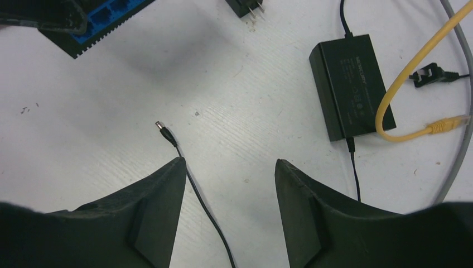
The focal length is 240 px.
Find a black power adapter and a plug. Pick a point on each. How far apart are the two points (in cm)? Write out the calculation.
Black power adapter: at (351, 84), depth ~ 24.7 cm
Plug: at (162, 127), depth ~ 27.2 cm
Difference across the image ~ 20.5 cm
Depth difference = 27.2 - 24.7 = 2.5 cm
Distance = sqrt(difference across the image**2 + depth difference**2) = sqrt(20.5**2 + 2.5**2) = 20.7 cm
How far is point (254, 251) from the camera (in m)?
0.257
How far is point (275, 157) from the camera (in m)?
0.272
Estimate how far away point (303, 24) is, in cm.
29.6
